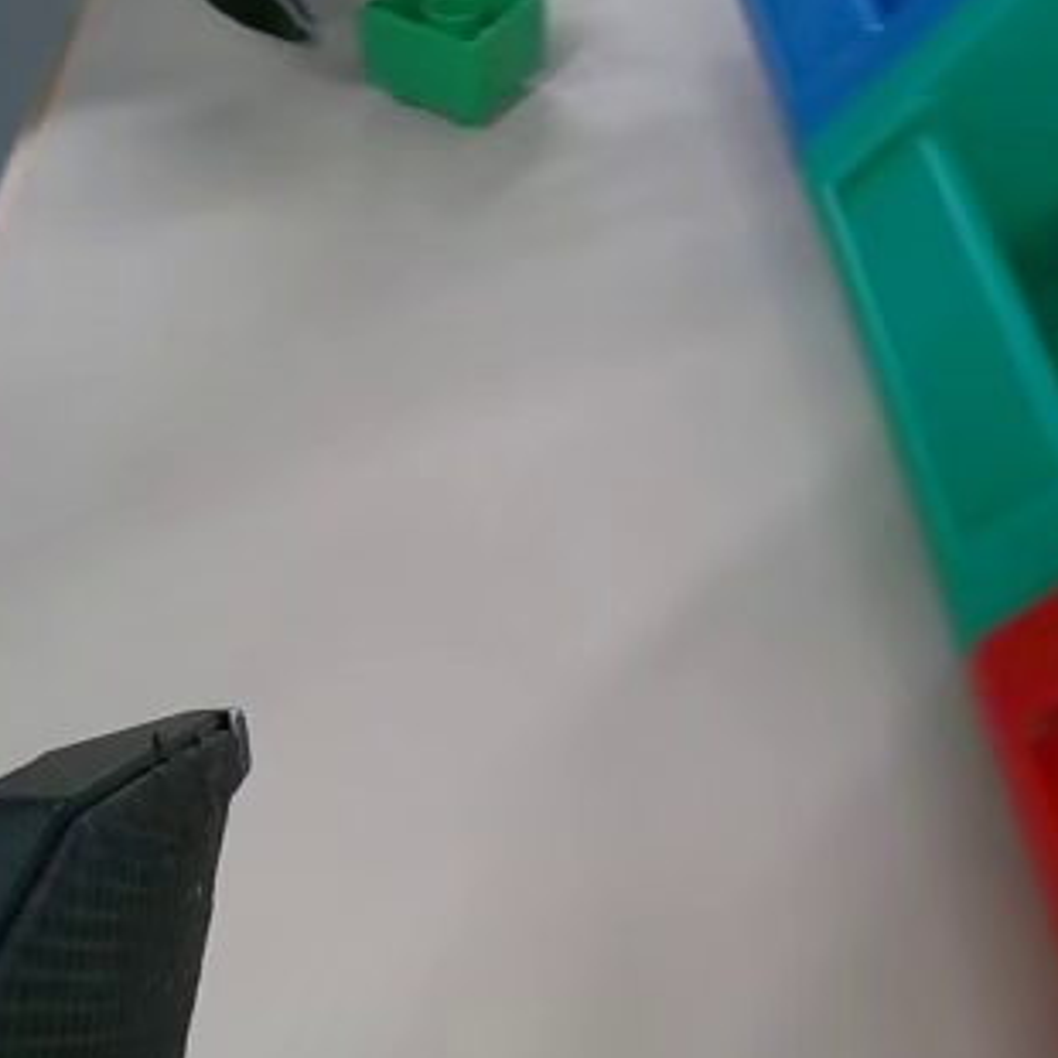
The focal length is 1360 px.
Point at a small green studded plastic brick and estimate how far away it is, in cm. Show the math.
Pixel: (455, 29)
Endpoints: (365, 6), (538, 70)
Size in pixels = sqrt((538 - 365)^2 + (70 - 6)^2) = 184 px
True size: about 4.2 cm
Distance = focal length * true size / size in pixels = 1360 * 4.2 / 184 = 31.0 cm
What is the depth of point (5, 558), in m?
0.231
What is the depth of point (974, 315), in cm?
20.7
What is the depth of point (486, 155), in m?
0.311
